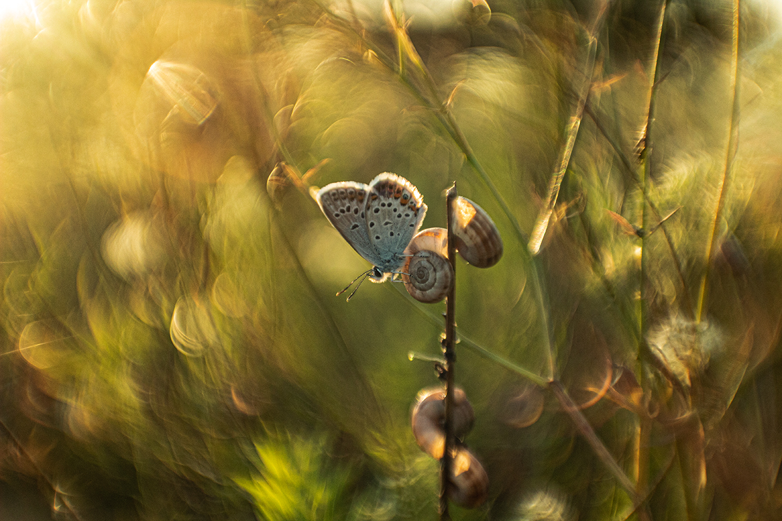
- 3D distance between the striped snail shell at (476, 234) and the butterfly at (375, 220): 3 cm
